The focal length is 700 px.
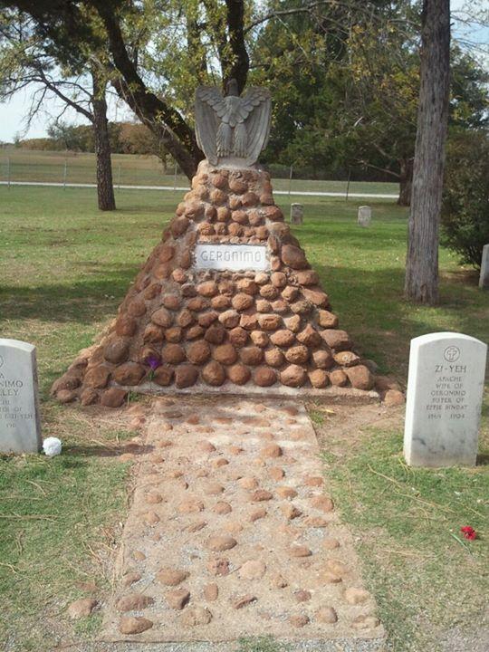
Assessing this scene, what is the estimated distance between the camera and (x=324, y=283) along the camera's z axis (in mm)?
12695

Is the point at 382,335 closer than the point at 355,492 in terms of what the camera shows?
No

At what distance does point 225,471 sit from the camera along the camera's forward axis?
4.90 meters

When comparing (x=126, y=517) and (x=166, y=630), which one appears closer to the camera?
(x=166, y=630)

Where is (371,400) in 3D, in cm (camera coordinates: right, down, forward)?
(116, 68, 637)

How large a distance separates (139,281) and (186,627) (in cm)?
423

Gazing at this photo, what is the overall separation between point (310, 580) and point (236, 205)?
3.93 metres

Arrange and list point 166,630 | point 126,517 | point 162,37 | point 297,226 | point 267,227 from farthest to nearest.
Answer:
point 297,226, point 162,37, point 267,227, point 126,517, point 166,630

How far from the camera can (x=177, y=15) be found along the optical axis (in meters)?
16.1

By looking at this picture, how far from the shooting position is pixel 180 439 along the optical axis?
543 cm

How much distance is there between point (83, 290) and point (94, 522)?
767 centimetres

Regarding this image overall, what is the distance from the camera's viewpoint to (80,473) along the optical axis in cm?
481

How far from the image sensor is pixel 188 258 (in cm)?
657

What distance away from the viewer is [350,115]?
24500 millimetres

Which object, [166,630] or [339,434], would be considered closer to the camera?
[166,630]

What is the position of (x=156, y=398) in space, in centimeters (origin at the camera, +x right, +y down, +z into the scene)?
(-79, 65, 621)

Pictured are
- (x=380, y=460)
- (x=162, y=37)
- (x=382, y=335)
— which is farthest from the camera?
(x=162, y=37)

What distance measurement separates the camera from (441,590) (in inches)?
140

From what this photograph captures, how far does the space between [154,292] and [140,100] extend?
10.5 m

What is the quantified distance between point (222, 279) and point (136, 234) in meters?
13.5

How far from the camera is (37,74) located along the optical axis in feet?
77.6

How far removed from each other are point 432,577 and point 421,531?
0.48 metres

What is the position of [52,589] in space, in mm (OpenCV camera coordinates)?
(-955, 1317, 3480)
